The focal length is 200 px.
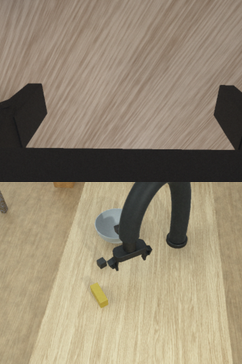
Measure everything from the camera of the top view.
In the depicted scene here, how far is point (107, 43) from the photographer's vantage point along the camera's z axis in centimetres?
16.6

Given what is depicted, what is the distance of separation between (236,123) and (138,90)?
0.096 metres

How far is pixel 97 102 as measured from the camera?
0.194m

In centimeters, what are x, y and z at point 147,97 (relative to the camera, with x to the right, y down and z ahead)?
(2.4, 0.6, 19.1)

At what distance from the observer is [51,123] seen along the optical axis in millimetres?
206

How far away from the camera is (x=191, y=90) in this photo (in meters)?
0.187

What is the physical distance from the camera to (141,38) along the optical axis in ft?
0.536

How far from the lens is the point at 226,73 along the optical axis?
178mm

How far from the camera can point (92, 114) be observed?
0.200 metres

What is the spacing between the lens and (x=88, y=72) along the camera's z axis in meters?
0.179

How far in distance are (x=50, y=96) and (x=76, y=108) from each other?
26mm

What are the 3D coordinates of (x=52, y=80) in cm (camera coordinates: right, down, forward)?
(-6.0, -0.9, 18.3)

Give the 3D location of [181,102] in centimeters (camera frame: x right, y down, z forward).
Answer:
(5.7, 1.1, 19.3)

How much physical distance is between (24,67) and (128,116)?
0.103 metres

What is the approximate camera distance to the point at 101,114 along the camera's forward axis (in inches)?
7.87
